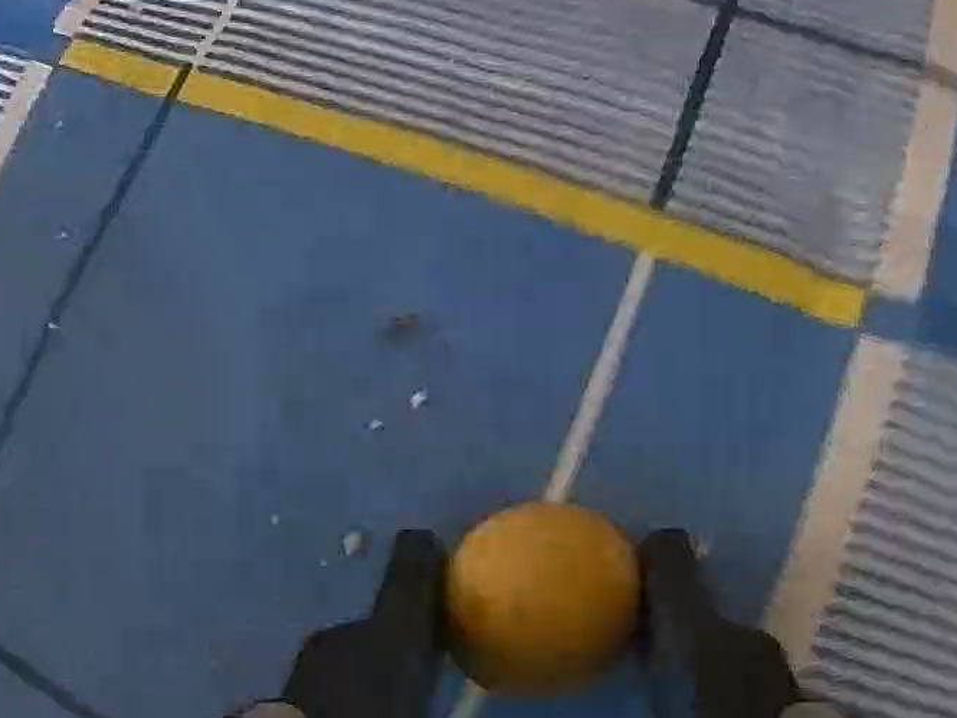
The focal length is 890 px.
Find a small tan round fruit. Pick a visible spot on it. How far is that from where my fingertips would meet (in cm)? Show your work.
Where the fingertips would meet: pixel (545, 564), depth ≈ 12.9 cm
Small tan round fruit: pixel (544, 577), depth ≈ 10.4 cm
Ahead = object depth - fingertip depth = 10.4 - 12.9 = -2.5 cm
Right of the fingertips ≈ 0.0 cm
Down from the fingertips ≈ -0.6 cm
Total distance = √(ahead² + right² + down²) = √((-2.5)² + 0.0² + (-0.6)²) = 2.6 cm
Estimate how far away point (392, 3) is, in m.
0.157
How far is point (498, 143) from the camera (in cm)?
14.6
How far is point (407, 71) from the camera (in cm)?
15.2
